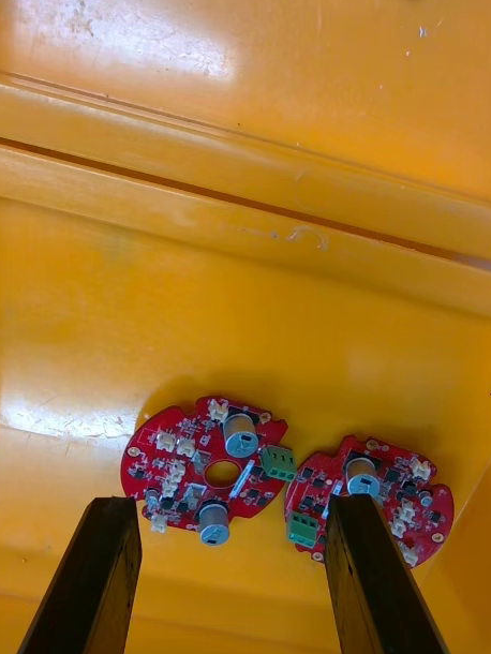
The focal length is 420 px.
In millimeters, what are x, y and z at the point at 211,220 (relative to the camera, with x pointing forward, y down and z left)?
(125, -32, 10)

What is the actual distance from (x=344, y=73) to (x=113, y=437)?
209 millimetres

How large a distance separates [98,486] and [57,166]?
19.0 centimetres

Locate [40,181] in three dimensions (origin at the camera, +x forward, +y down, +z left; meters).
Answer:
(0.121, -0.043, 0.061)

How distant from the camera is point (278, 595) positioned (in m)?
0.281

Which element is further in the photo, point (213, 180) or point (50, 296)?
point (50, 296)

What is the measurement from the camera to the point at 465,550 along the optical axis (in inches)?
9.72

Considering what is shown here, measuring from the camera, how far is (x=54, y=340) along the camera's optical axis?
0.209 metres

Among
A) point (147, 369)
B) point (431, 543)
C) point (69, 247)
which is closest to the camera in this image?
point (69, 247)

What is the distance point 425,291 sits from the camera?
13.5cm

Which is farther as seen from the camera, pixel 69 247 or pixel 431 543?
pixel 431 543

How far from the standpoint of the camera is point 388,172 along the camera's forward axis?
182mm

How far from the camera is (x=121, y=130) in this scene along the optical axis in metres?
0.116

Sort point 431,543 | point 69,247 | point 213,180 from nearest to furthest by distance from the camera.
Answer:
point 213,180
point 69,247
point 431,543

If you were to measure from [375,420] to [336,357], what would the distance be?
45mm

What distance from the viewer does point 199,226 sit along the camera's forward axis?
126 mm

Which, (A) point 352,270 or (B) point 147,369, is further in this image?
(B) point 147,369

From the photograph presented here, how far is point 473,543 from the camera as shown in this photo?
0.243m

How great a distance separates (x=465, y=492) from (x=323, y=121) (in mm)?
218

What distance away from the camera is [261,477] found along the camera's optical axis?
0.775ft

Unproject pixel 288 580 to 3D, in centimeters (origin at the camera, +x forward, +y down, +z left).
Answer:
(27.6, 16.3, -2.8)

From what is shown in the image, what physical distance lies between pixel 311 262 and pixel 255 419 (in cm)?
11.2

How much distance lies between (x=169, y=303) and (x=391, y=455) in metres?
0.141
